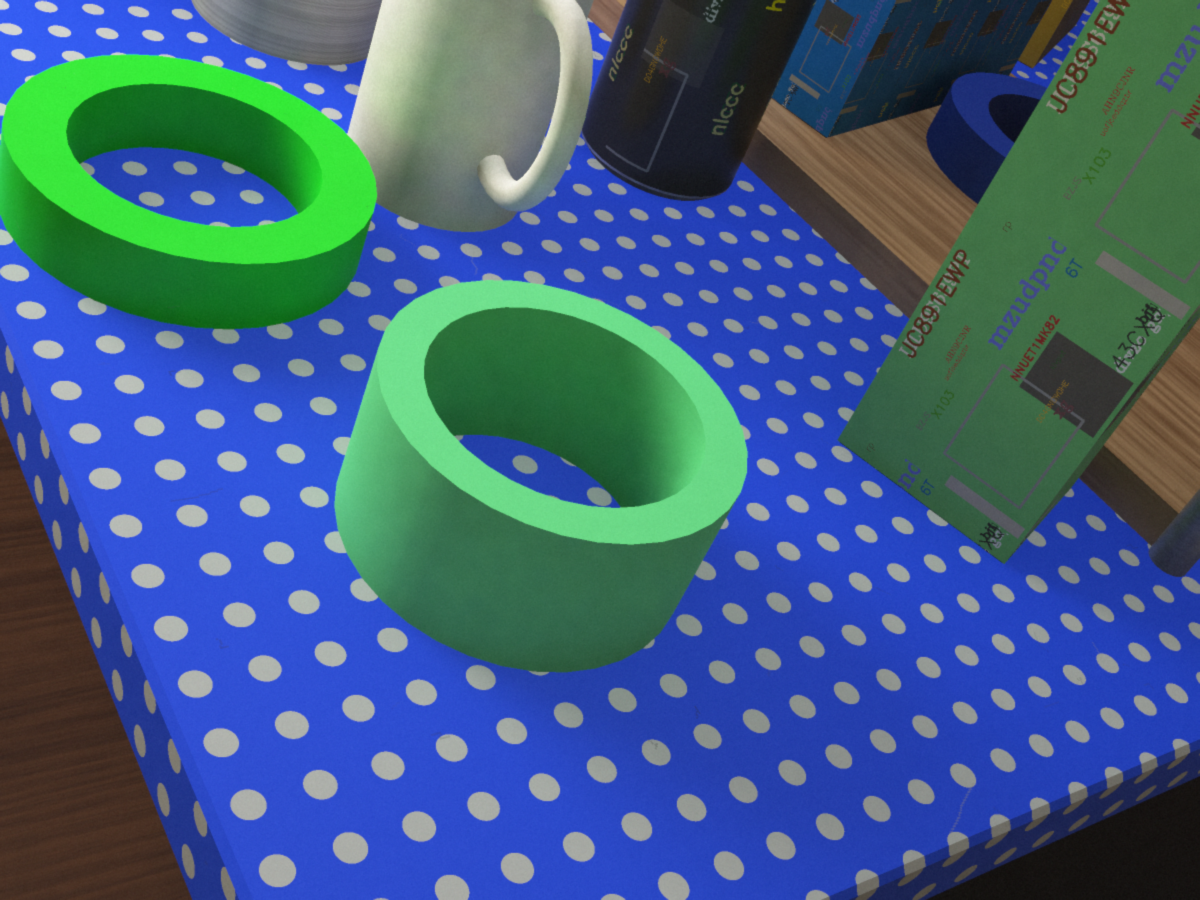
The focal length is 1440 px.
1. Please identify which of the mug located at (472, 106) and the spot at (1152, 107) is nearest the camera.
the spot at (1152, 107)
2. Estimate the camera's range to the spot at (990, 429). No need to be exact. Say it as you would aloud.
forty-five centimetres
3. Tell me the distance from the camera to the spot at (225, 887). No need to be exact. Say it as you would aloud.
thirty centimetres
